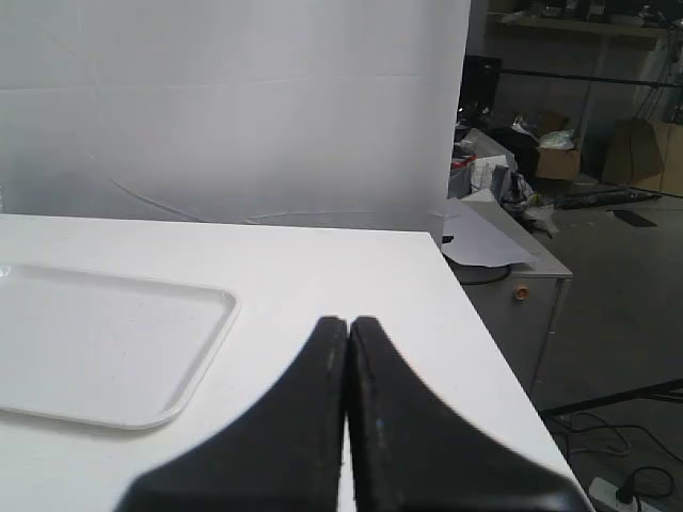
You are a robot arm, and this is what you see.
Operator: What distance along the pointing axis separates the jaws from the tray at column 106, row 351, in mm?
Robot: Roughly 291 mm
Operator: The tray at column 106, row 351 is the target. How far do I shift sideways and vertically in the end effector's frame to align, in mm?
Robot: Left 199 mm and down 178 mm
